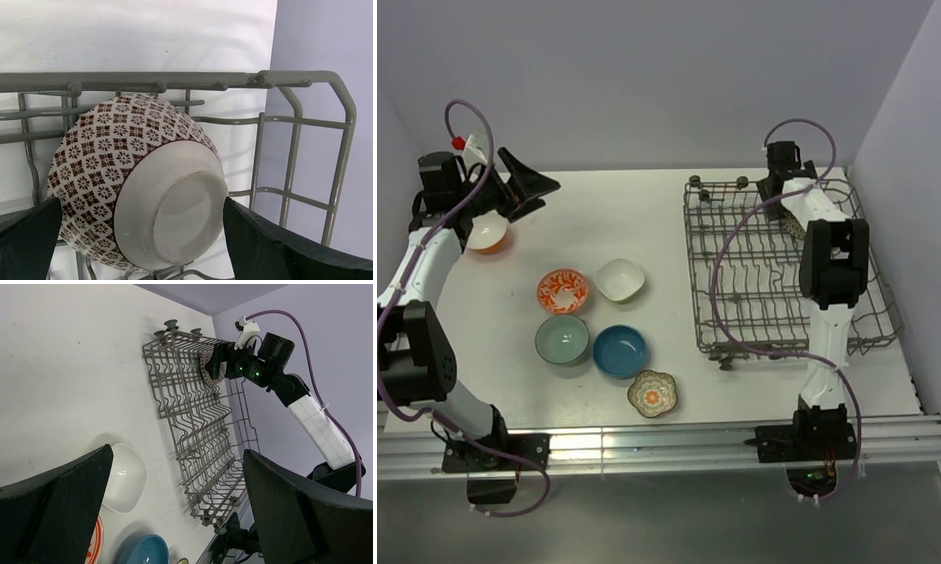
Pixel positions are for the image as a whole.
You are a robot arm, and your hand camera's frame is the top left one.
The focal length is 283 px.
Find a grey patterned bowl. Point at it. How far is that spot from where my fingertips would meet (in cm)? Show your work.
Where the fingertips would meet: at (139, 206), depth ≈ 14.9 cm
Grey patterned bowl: at (137, 190), depth ≈ 13.4 cm
Forward = object depth − fingertip depth = 13.4 − 14.9 = -1.5 cm
Right of the fingertips ≈ 0.0 cm
Down from the fingertips ≈ -0.9 cm
Distance = √(forward² + right² + down²) = √((-1.5)² + 0.0² + (-0.9)²) = 1.7 cm
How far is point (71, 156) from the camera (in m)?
0.146
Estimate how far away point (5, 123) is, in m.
0.149
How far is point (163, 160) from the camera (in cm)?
13.7
